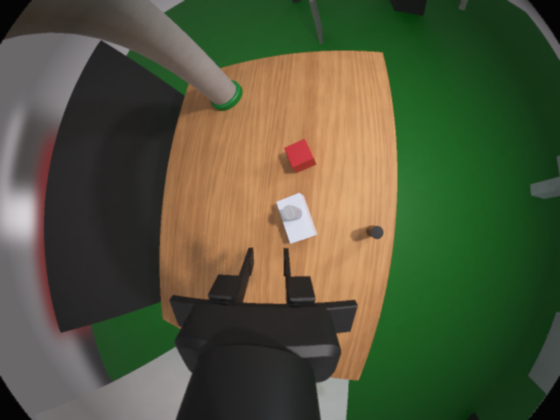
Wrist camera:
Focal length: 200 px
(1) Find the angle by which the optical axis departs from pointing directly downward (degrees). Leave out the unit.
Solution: 18
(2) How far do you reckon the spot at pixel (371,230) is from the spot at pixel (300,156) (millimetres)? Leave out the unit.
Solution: 176
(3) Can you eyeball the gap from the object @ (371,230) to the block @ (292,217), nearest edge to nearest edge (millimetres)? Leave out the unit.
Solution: 93
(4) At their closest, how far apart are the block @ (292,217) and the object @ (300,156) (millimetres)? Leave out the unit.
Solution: 48
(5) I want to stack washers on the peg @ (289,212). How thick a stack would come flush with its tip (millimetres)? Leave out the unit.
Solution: 47
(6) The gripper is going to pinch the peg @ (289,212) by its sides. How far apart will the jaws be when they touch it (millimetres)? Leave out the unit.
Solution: 22
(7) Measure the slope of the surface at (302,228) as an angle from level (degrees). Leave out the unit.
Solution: 0
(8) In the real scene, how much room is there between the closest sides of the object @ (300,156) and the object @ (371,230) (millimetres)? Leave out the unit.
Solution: 154
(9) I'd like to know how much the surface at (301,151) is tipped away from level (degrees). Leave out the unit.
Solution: 0
